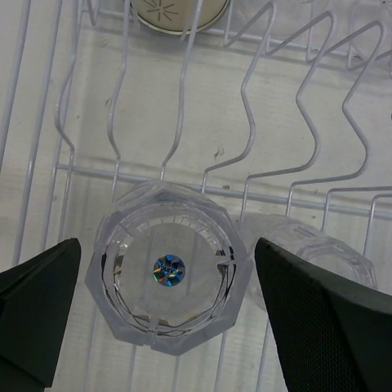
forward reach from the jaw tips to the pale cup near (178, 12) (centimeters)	13.3
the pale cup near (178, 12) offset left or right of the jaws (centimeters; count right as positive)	+0.7
